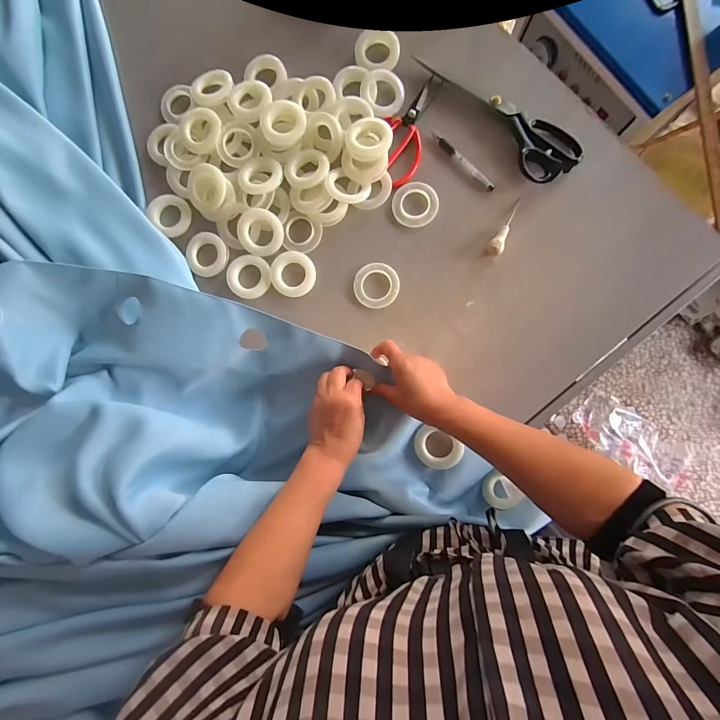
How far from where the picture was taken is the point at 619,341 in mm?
517

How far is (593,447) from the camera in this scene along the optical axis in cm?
125.0

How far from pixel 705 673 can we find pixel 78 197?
797 mm

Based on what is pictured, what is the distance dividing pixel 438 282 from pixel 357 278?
0.126 meters

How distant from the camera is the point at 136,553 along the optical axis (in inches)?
14.81

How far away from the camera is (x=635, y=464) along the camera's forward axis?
1.214 m

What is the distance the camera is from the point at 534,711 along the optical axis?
16.2 centimetres

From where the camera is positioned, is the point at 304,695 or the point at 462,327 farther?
the point at 462,327

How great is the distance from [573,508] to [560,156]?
1.605ft

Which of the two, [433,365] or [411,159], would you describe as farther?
[411,159]

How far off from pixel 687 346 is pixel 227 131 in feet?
5.318

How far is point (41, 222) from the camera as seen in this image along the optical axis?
499mm

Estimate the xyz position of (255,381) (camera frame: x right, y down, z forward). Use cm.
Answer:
(-16.0, 3.3, 52.2)

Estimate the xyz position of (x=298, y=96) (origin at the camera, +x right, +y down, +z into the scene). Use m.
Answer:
(-0.099, -0.421, 0.548)

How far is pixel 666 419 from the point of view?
1265 mm

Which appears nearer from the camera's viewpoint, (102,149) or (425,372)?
(425,372)

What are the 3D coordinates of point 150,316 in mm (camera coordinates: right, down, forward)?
(-271, -57, 443)

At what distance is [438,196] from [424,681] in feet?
1.828

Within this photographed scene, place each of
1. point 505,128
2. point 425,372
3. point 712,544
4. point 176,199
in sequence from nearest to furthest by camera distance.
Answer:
point 712,544 → point 425,372 → point 505,128 → point 176,199

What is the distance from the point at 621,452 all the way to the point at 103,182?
1.582m

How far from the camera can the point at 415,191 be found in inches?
21.02

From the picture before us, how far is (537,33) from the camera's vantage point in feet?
2.500

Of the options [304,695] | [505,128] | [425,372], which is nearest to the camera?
[304,695]
